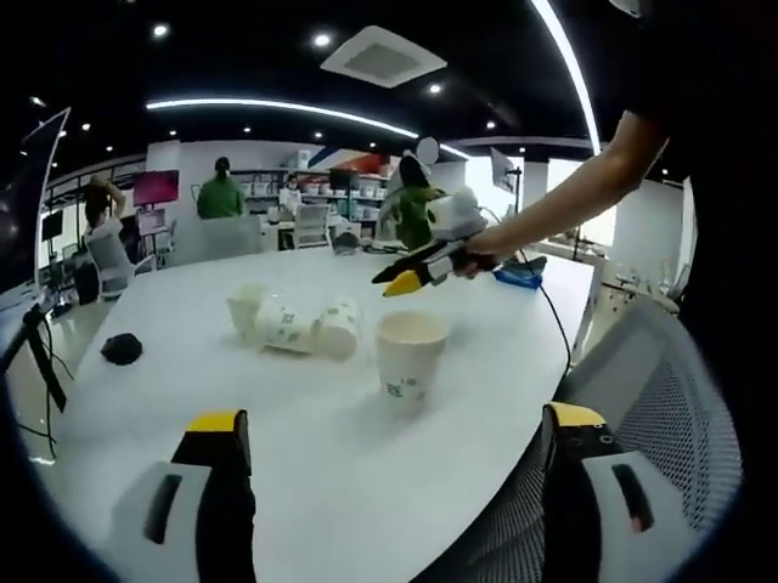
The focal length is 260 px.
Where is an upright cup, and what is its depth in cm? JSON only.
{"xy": [407, 355], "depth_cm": 22.4}
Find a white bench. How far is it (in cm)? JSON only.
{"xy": [365, 486], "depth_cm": 16.9}
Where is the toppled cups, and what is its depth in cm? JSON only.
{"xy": [291, 324], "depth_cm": 33.3}
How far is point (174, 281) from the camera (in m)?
0.63
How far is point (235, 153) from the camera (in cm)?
385.9
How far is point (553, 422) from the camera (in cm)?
7.9
